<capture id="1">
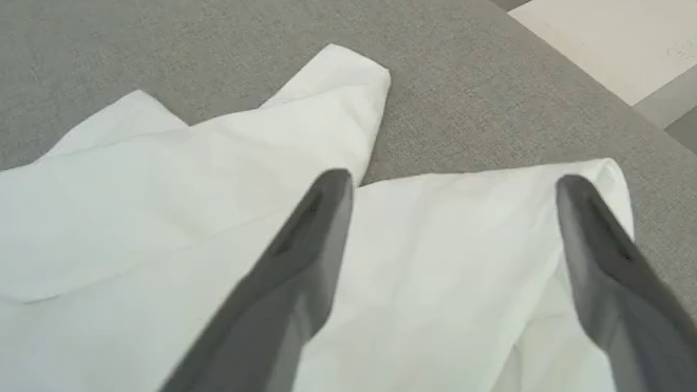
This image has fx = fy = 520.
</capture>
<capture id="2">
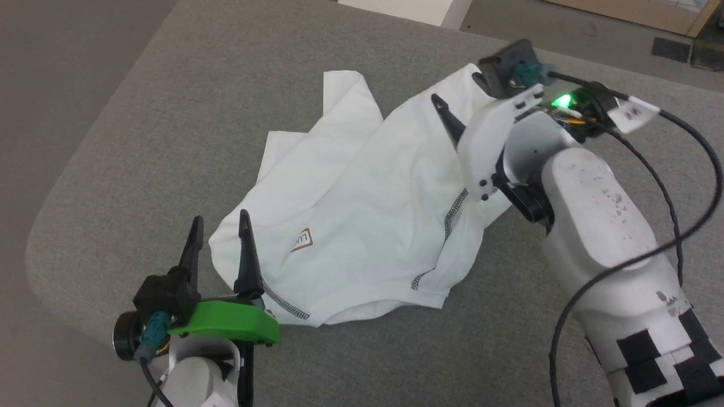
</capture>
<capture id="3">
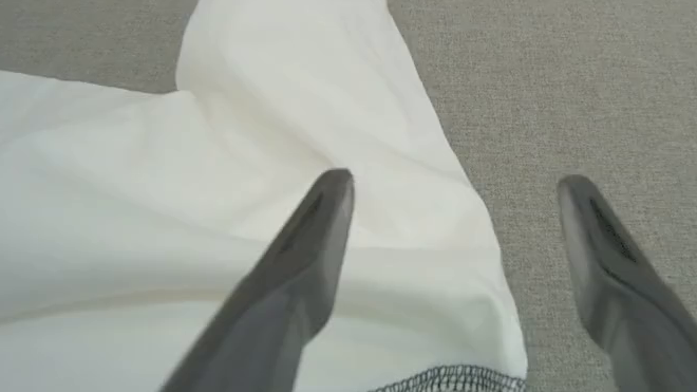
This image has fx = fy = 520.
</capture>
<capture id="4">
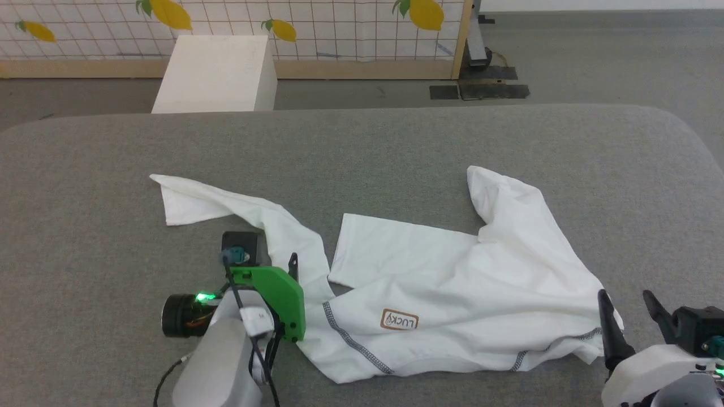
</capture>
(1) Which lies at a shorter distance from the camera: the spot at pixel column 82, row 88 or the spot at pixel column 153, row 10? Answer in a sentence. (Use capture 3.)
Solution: Weighing the spot at pixel column 82, row 88 against the spot at pixel column 153, row 10 for camera distance, the nearer is the spot at pixel column 82, row 88.
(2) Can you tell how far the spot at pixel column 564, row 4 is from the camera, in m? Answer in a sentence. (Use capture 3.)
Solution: Measured from the camera, the spot at pixel column 564, row 4 is 0.280 m away.
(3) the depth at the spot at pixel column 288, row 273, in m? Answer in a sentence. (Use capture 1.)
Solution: In camera coordinates, the spot at pixel column 288, row 273 has a depth of 0.086 m.
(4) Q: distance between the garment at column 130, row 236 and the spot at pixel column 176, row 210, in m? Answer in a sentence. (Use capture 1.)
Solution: The distance from the garment at column 130, row 236 to the spot at pixel column 176, row 210 is 0.022 m.
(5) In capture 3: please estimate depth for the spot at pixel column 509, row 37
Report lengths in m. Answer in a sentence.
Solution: Along the camera's viewing axis, the spot at pixel column 509, row 37 is 0.266 m out.
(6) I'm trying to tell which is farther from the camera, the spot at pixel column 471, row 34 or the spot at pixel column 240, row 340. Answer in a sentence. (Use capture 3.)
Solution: As for the spot at pixel column 471, row 34 and the spot at pixel column 240, row 340, the farther away is the spot at pixel column 471, row 34.
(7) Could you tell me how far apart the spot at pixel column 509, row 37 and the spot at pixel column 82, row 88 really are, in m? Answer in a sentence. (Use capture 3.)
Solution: Measured in 3D, the distance from the spot at pixel column 509, row 37 to the spot at pixel column 82, row 88 is 0.216 m.
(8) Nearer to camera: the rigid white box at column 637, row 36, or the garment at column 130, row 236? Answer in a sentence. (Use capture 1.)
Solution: Of the rigid white box at column 637, row 36 and the garment at column 130, row 236, the camera is closer to the garment.
